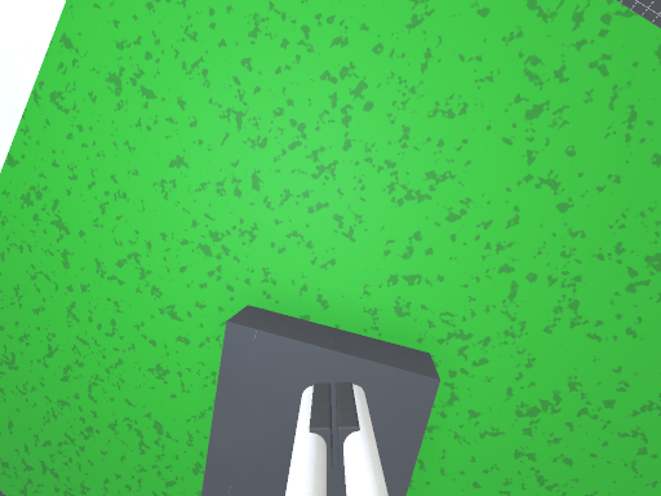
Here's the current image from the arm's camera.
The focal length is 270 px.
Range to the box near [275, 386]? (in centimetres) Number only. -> 22.5
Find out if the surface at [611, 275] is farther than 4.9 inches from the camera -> Yes
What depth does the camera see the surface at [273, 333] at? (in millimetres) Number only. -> 220
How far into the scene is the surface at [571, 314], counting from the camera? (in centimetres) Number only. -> 22.0
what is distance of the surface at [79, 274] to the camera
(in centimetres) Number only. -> 29.1
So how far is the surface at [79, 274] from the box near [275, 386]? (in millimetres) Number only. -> 250
